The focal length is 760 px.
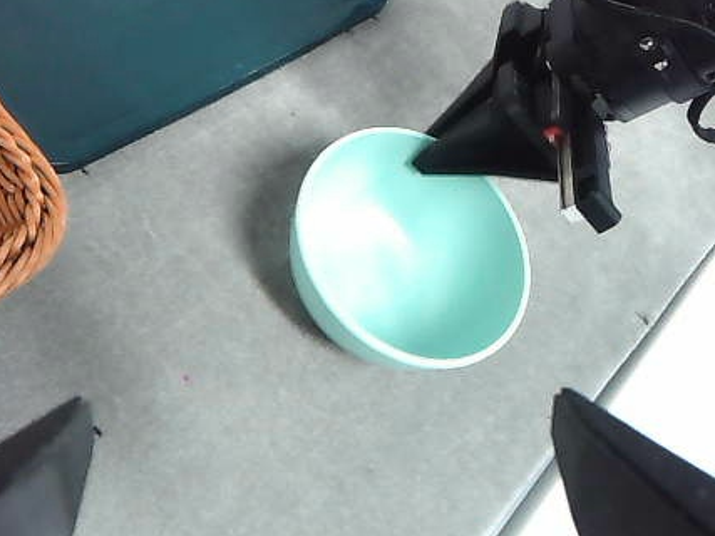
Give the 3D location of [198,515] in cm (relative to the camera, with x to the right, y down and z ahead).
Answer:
(-6.6, 10.3, 32.1)

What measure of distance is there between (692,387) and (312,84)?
0.285m

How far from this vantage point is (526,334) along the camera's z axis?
43.0cm

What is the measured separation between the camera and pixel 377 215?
1.370 feet

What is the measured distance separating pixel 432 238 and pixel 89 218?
178 millimetres

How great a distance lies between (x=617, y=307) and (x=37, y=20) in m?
0.361

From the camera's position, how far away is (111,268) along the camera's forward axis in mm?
344

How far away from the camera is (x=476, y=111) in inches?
14.32

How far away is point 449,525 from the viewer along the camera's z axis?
36.6 centimetres

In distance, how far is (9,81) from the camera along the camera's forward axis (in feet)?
1.161

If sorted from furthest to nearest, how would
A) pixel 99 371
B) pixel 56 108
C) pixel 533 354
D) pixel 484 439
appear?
1. pixel 533 354
2. pixel 484 439
3. pixel 56 108
4. pixel 99 371

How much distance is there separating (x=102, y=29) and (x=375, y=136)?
154 mm

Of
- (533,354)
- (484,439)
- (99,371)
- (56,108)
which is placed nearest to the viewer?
(99,371)

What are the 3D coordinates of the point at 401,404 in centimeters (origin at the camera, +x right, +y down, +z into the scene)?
(2.1, 6.7, 38.1)

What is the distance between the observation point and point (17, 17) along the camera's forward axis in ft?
1.207

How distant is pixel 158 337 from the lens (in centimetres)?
34.1

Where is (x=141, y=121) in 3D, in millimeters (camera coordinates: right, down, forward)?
(-108, -73, 373)

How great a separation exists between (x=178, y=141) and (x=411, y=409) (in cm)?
17.9

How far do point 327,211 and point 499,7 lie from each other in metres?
0.233

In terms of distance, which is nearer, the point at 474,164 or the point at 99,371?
the point at 99,371

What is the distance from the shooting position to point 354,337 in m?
0.332

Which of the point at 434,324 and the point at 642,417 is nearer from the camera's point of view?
the point at 434,324
